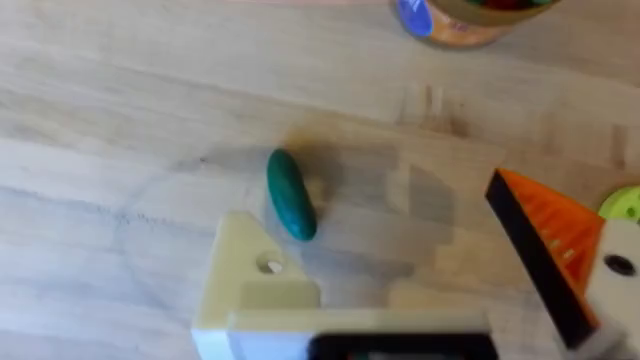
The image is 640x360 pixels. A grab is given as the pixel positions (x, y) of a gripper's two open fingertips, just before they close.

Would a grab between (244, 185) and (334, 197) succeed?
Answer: Yes

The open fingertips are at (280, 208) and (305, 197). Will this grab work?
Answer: No

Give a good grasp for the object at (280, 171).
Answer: [[262, 203], [315, 184]]

